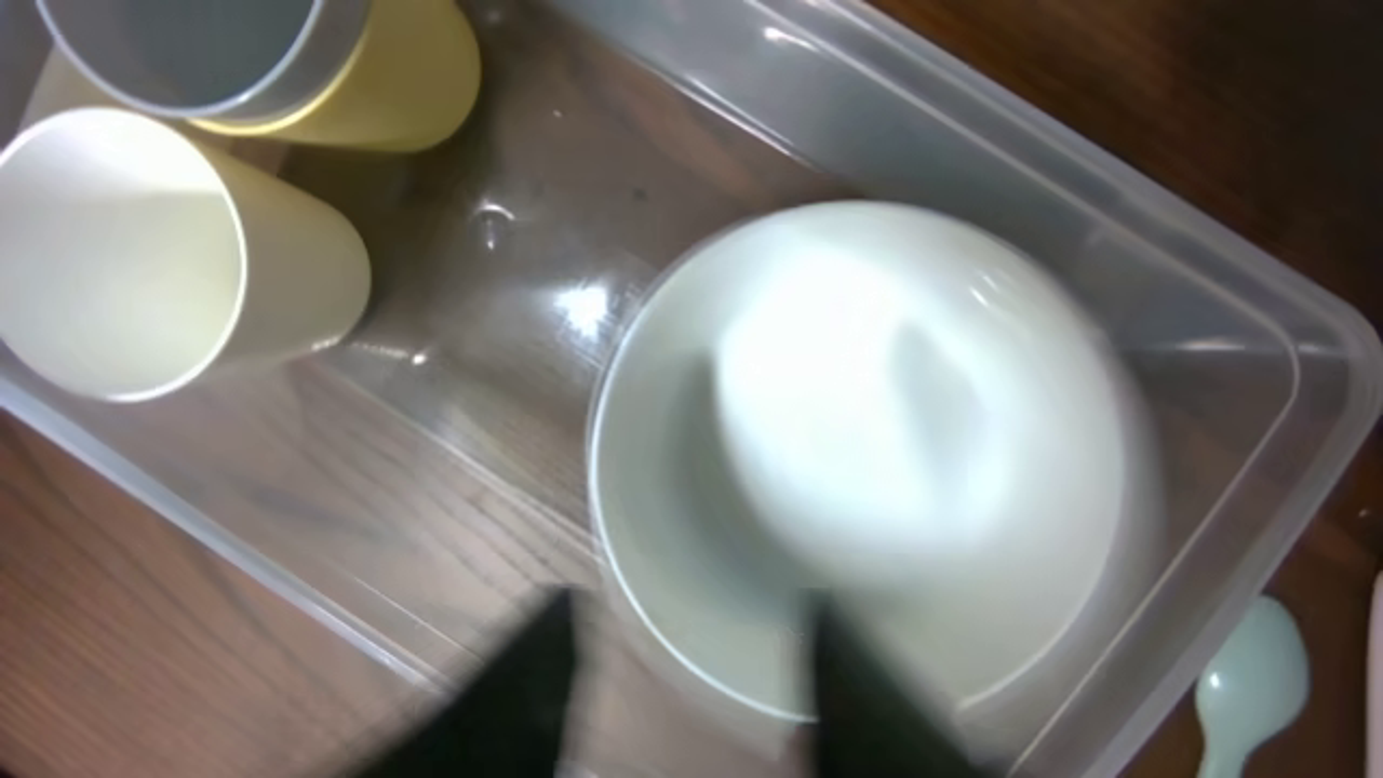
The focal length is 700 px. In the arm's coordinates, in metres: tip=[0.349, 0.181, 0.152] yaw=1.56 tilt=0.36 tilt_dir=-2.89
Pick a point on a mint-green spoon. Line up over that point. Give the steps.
Mint-green spoon: at (1256, 679)
Spot straight below the gripper: (722, 486)
Offset right in the image ≈ 0.185 m
Offset up in the image ≈ -0.077 m
Image right, in the arm's axes = (cos(yaw), sin(yaw)) = (cos(1.56), sin(1.56)) = (0.011, 1.000)
Image up, in the arm's axes = (-sin(yaw), cos(yaw)) = (-1.000, 0.011)
Move = offset right · image right + offset up · image up = 0.185 · (0.011, 1.000) + (-0.077) · (-1.000, 0.011) = (0.079, 0.184) m
New position = tip + move = (0.349, 0.181) + (0.079, 0.184) = (0.428, 0.365) m
Distance to move = √(0.079² + 0.184²) = 0.200 m
Lined up before the move (within 0.02 m)? 0.200 ≥ 0.02, so no
